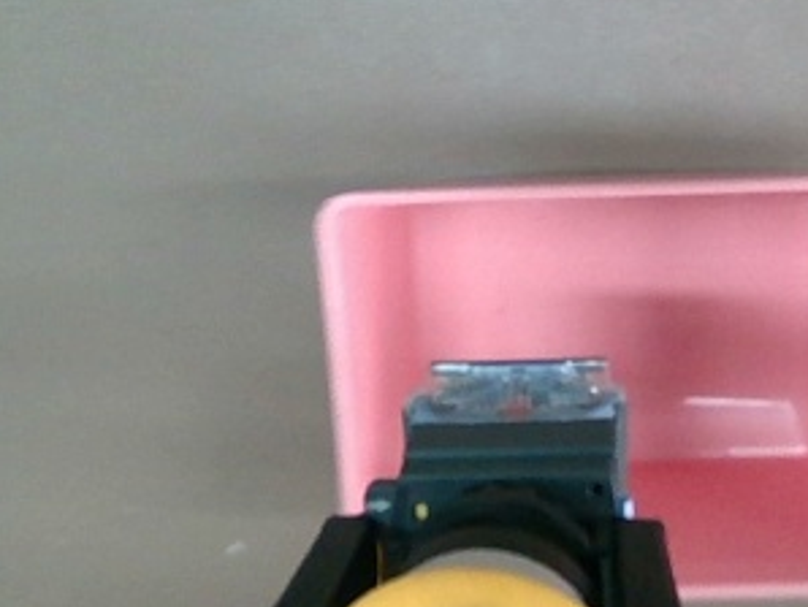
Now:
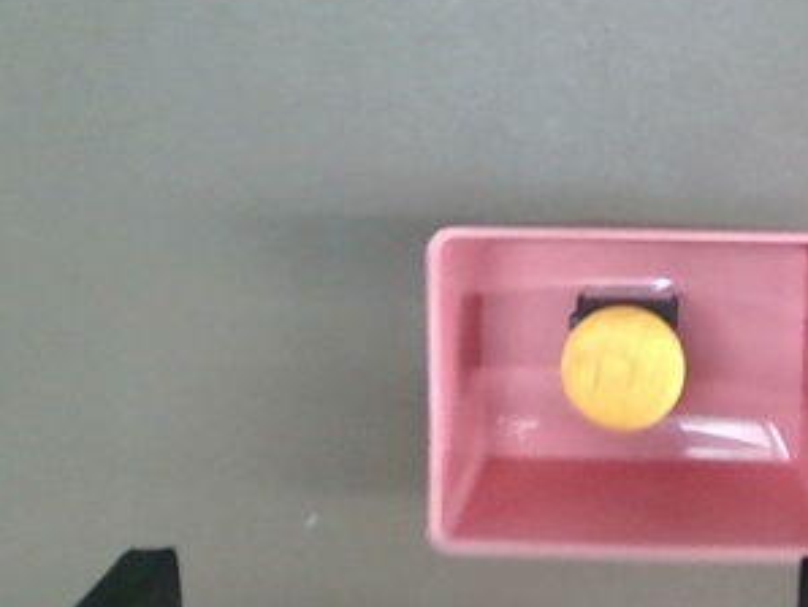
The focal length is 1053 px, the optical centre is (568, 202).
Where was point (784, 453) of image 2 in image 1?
[802, 447]
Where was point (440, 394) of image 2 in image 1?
[349, 407]
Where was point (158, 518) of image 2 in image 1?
[57, 549]
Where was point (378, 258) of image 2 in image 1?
[288, 230]
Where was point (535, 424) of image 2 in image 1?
hidden
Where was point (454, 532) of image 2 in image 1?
hidden
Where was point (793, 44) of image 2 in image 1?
out of view
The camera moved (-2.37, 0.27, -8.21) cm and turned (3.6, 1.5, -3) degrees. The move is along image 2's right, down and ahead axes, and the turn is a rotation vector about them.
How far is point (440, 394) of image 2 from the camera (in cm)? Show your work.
Match in image 1: (349, 407)
Lens distortion: small
Without the rotation = (349, 407) rotated by (-3.6, -1.5, 3) degrees = (304, 465)
Disparity in x = 304 − 440 = -136 px
Pixels from centre = 304 − 568 = -264 px
Depth = (focal length × move right − pixels from centre × move ahead) / disparity = (1053 × (-2.37) − (-264) × (-8.21)) / (-136) = (-2495.61 − 2167.44) / (-136) = -4663.05 / (-136) = 34.3 cm
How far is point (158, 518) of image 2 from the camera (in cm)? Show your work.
Match in image 1: (57, 549)
Lens distortion: small
Without the rotation = (57, 549) rotated by (-3.6, -1.5, 3) degrees = (-10, 600)
Disparity in x = -10 − 158 = -168 px
Pixels from centre = -10 − 568 = -578 px
Depth = (focal length × move right − pixels from centre × move ahead) / disparity = (1053 × (-2.37) − (-578) × (-8.21)) / (-168) = (-2495.61 − 4745.38) / (-168) = -7240.99 / (-168) = 43.1 cm
